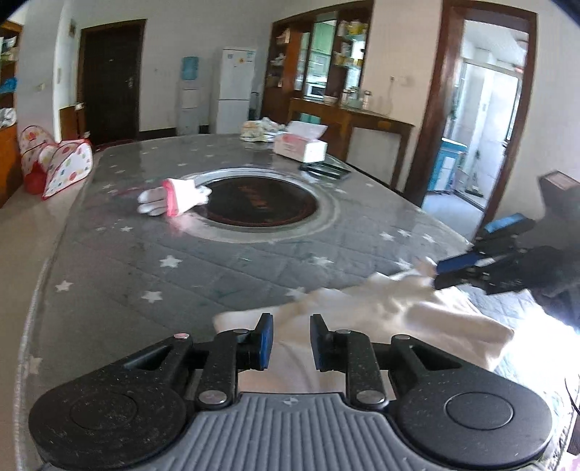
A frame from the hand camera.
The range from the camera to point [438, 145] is 2.03 meters.
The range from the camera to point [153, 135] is 3.56 meters.
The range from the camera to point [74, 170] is 1.88 meters.
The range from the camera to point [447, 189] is 3.01 meters.
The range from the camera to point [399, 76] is 1.89 meters.
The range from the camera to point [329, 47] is 3.12 meters.
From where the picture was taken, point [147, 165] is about 0.57 meters away.
